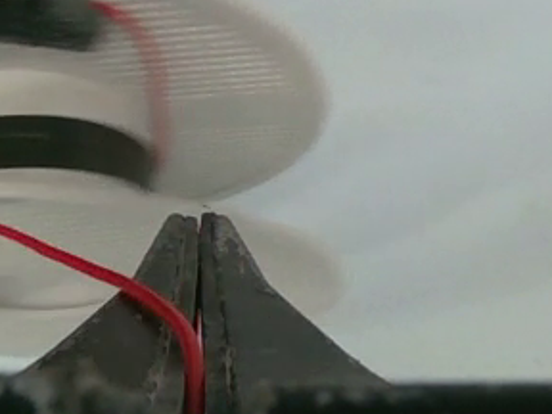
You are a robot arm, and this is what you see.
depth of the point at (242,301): 10.1 cm.
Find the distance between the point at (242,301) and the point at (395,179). 43.4 cm.
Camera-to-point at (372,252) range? 49.8 cm.
